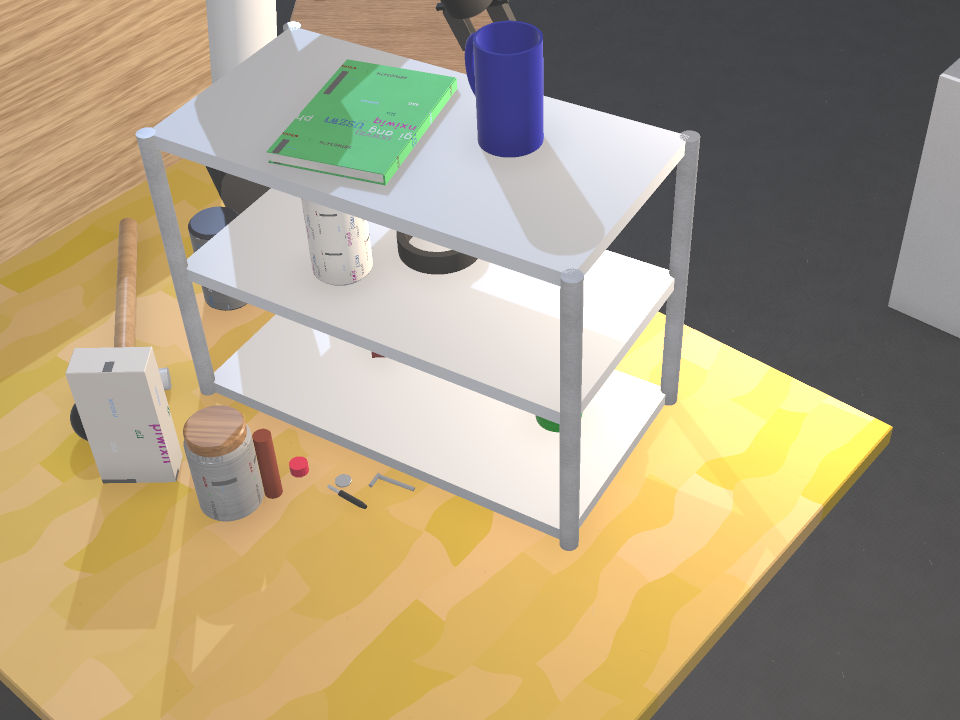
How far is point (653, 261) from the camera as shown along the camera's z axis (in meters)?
2.782

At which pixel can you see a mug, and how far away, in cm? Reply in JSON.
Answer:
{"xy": [507, 87], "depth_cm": 122.9}

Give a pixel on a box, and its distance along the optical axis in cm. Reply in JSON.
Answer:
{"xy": [125, 414], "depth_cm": 140.3}

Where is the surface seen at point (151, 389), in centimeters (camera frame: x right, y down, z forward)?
(-34.5, 3.1, 138.4)

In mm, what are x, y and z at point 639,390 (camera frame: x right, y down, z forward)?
(185, 35, 1532)

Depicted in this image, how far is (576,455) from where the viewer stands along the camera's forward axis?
1286 mm

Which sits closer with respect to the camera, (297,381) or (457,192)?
(457,192)

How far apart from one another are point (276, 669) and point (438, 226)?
1.513ft

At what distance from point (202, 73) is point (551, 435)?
89.0 cm

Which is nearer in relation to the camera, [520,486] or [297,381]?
[520,486]

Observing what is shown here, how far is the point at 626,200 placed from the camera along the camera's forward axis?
1223mm

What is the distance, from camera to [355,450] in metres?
1.497

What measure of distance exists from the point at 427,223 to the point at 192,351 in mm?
446

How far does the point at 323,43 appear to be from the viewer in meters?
1.461

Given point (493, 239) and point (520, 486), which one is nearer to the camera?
point (493, 239)

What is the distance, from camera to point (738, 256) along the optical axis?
278.3 cm

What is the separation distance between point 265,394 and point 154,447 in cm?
16.3

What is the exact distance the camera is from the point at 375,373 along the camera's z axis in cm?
157.0

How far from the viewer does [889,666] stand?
202.9 centimetres
